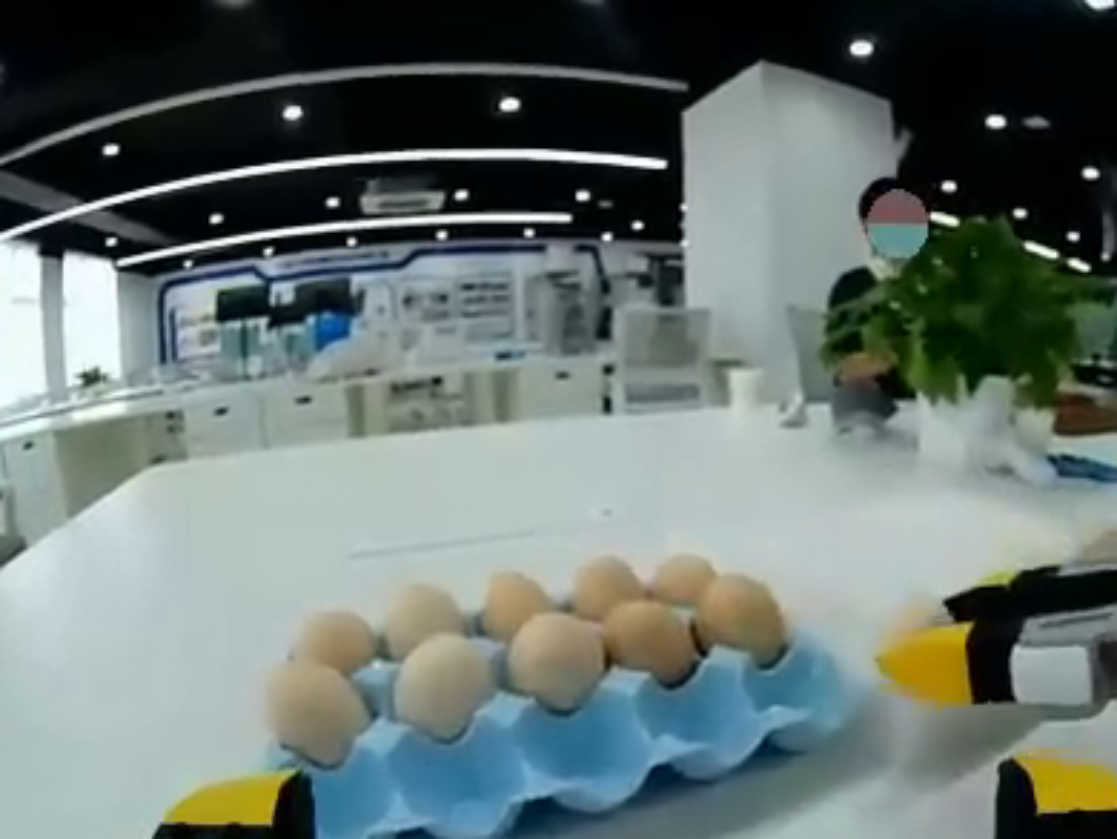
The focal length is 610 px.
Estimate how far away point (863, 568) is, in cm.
44.1
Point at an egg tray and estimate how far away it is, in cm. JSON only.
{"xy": [459, 791], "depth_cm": 19.5}
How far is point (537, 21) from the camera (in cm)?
272.1
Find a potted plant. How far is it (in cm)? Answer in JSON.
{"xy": [975, 322], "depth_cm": 62.6}
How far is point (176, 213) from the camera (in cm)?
450.0
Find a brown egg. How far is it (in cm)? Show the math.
Pixel: (651, 637)
Endpoints: (605, 619), (694, 658)
Apparent span = sqrt((694 - 605)**2 + (658 - 619)**2) = 97 px
Physical span ~ 4.2 cm
Distance from the camera = focal length * physical span / apparent span = 610 * 4.2 / 97 = 26.4 cm
